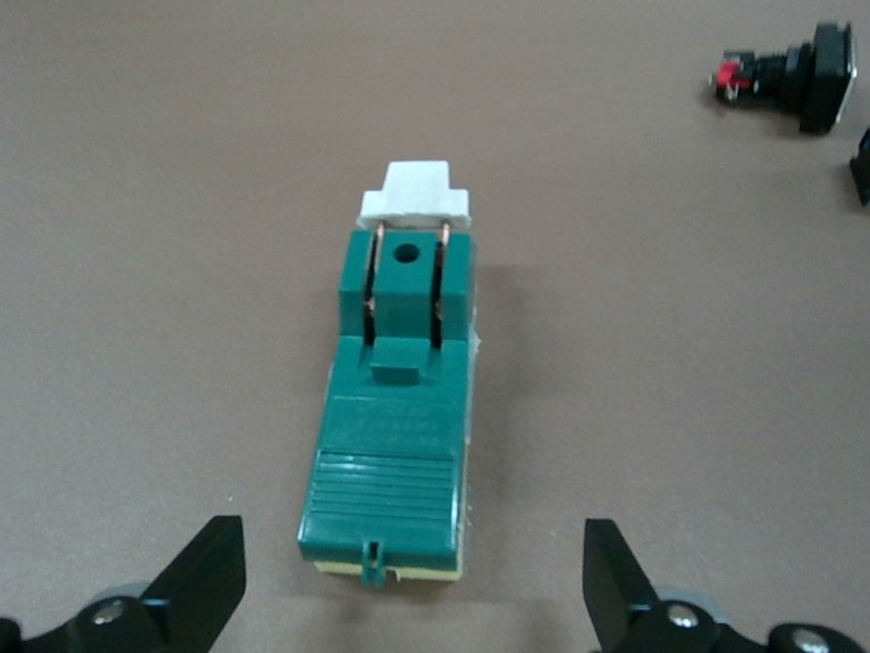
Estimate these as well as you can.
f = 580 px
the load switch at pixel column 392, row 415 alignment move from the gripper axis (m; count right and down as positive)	[-0.01, -0.04]
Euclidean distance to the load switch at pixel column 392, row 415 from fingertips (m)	0.04
